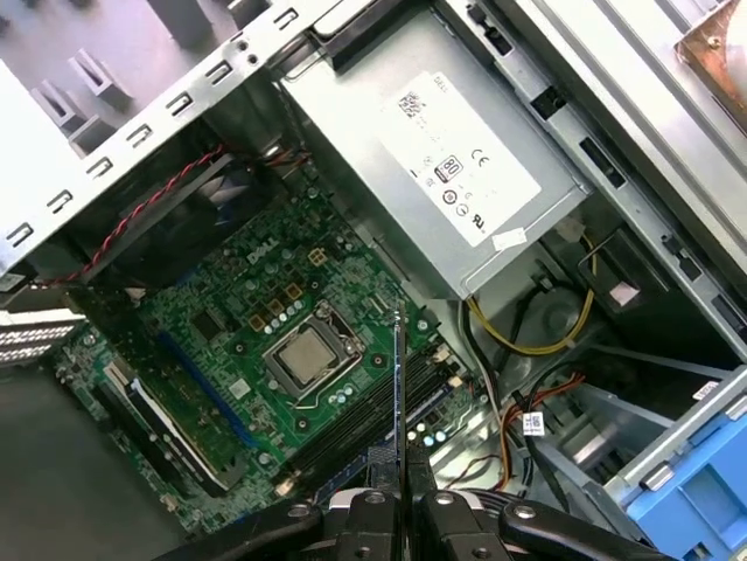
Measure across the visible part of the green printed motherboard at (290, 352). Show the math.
Physical size: about 24.8 cm
Edges: (112, 432), (410, 300)
Apparent size = sqrt((410 - 112)^2 + (432 - 300)^2) = 326 px
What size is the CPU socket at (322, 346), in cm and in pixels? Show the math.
Physical size: about 6.7 cm
Edges: (281, 385), (347, 324)
Apparent size = sqrt((347 - 281)^2 + (385 - 324)^2) = 90 px
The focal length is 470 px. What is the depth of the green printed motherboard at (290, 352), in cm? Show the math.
Depth = focal length * physical size / apparent size = 470 * 24.8 / 326 = 35.8 cm
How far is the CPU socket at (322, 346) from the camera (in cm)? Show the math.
Depth = focal length * physical size / apparent size = 470 * 6.7 / 90 = 35.0 cm
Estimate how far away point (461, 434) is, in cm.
36.0
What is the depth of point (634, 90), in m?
0.197
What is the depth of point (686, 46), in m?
0.374
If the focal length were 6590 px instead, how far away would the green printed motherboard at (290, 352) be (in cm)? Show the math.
Depth = focal length * physical size / apparent size = 6590 * 24.8 / 326 = 501.3 cm
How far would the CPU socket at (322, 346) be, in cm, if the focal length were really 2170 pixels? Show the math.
Depth = focal length * physical size / apparent size = 2170 * 6.7 / 90 = 161.5 cm
